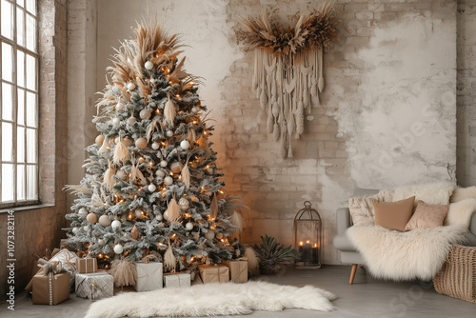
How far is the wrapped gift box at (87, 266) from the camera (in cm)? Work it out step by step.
Opposite edges: (75, 265), (97, 265)
Actual span ≈ 19.4 cm
Span in the image = 97 − 75 = 22 px
Focal length ≈ 470 px
Distance from the camera = focal length × actual span ÷ span in the image = 470 × 19.4 ÷ 22 = 414.5 cm
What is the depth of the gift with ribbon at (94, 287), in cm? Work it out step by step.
Opposite edges: (74, 285), (113, 285)
Actual span ≈ 34.1 cm
Span in the image = 113 − 74 = 39 px
Distance from the camera = focal length × actual span ÷ span in the image = 470 × 34.1 ÷ 39 = 410.9 cm
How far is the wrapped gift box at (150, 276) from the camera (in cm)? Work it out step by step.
Opposite edges: (148, 262), (148, 291)
Actual span ≈ 26.1 cm
Span in the image = 291 − 262 = 29 px
Distance from the camera = focal length × actual span ÷ span in the image = 470 × 26.1 ÷ 29 = 423.0 cm
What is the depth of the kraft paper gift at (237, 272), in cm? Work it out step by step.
Opposite edges: (236, 259), (236, 283)
Actual span ≈ 23.5 cm
Span in the image = 283 − 259 = 24 px
Distance from the camera = focal length × actual span ÷ span in the image = 470 × 23.5 ÷ 24 = 460.2 cm
